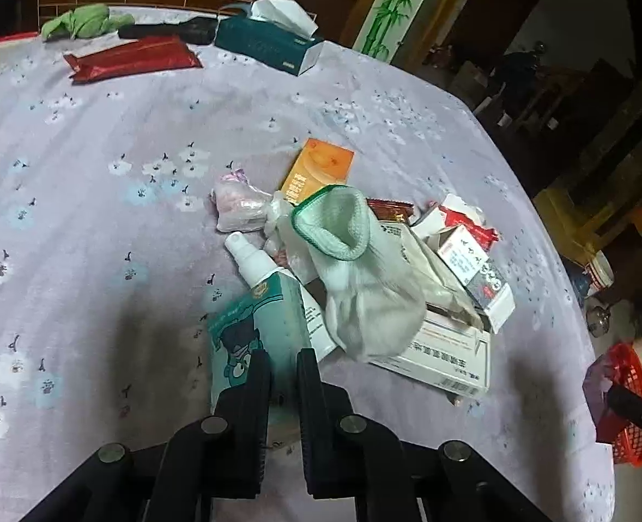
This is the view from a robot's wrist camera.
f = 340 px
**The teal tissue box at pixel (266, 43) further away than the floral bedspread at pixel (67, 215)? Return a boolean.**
True

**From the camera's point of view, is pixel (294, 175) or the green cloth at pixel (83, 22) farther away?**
green cloth at pixel (83, 22)

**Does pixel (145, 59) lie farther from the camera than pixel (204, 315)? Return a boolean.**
True

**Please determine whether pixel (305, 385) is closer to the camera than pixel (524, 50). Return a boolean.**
True

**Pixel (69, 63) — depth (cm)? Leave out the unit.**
27.8

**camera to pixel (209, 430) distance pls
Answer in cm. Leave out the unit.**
7.1

